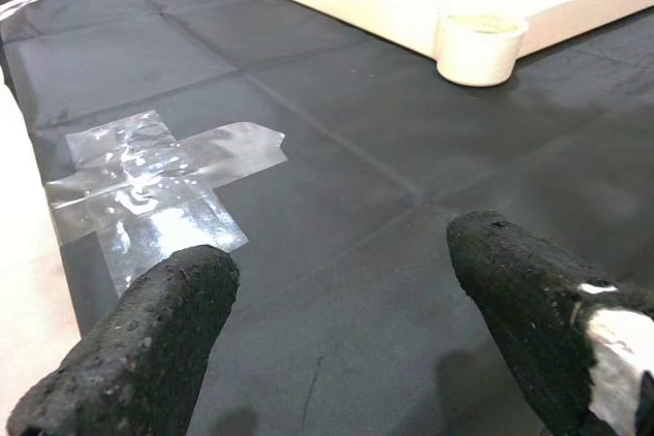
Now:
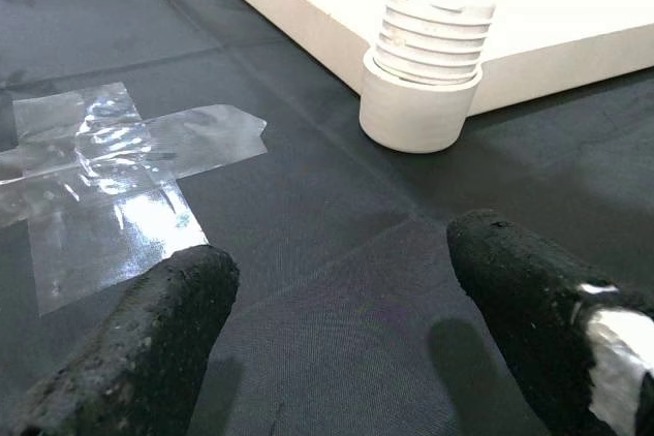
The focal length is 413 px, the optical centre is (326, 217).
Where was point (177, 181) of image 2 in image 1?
[214, 190]
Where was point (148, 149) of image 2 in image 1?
[185, 165]
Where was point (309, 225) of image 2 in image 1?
[330, 218]
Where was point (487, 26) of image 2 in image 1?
moved
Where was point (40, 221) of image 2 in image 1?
[107, 232]
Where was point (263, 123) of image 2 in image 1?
[281, 135]
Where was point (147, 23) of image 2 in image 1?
[167, 54]
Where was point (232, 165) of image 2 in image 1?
[259, 173]
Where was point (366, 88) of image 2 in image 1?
moved
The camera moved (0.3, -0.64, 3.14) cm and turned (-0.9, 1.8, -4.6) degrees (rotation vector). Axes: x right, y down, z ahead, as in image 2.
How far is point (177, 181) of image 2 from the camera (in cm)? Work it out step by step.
In image 1: (214, 190)
Lens distortion: small
With the camera's turn undone = (214, 190) rotated by (0.9, -1.8, 4.6) degrees = (203, 174)
Disparity in x = 203 - 177 = 26 px
Pixels from centre = 203 - 326 = -123 px
Depth = (focal length · move right - pixels from centre · move ahead) / disparity = (413 · 0.3 - (-123) · 3.14) / 26 = (123.9 - (-386.22)) / 26 = 510.12 / 26 = 19.6 cm
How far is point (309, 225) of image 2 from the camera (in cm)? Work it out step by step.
In image 1: (330, 218)
Lens distortion: small
With the camera's turn undone = (330, 218) rotated by (0.9, -1.8, 4.6) degrees = (317, 211)
Disparity in y = 211 - 225 = -14 px
Pixels from centre = 211 - 217 = -6 px
Depth = (focal length · move down - pixels from centre · move ahead) / disparity = (413 · (-0.64) - (-6) · 3.14) / (-14) = (-264.32 - (-18.84)) / (-14) = -245.48 / (-14) = 17.5 cm
